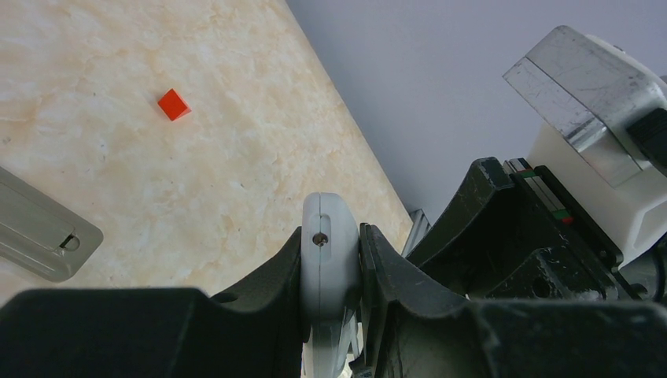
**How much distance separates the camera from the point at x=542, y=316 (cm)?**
Roughly 3.3 centimeters from the viewpoint.

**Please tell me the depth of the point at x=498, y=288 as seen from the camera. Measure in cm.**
13.9 centimeters or so.

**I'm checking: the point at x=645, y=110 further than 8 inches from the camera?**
no

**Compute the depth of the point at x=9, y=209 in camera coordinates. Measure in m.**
Approximately 0.236 meters.

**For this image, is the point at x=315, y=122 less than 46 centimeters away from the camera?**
no

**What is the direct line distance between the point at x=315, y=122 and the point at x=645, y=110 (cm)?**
Roughly 56.0 centimeters.

